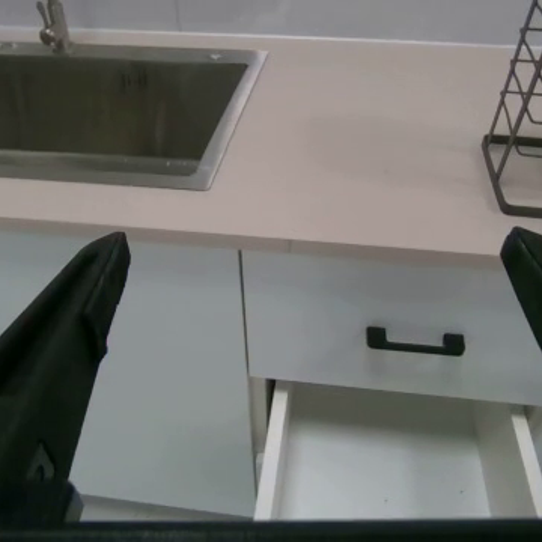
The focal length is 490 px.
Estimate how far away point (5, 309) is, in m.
0.575
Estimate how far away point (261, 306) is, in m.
0.520
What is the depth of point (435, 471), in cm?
70.4
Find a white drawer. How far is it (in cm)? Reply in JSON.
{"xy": [378, 453], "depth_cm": 72.0}
